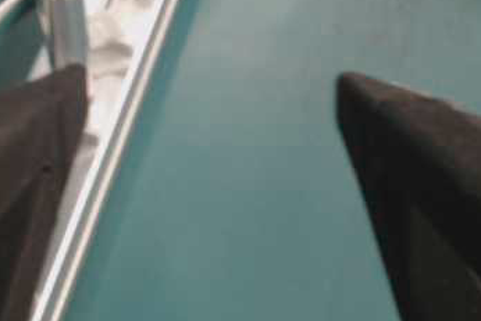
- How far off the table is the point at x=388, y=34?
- 0.000m
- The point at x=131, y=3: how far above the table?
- 0.030m
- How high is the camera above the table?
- 0.250m
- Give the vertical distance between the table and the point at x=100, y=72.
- 0.032m
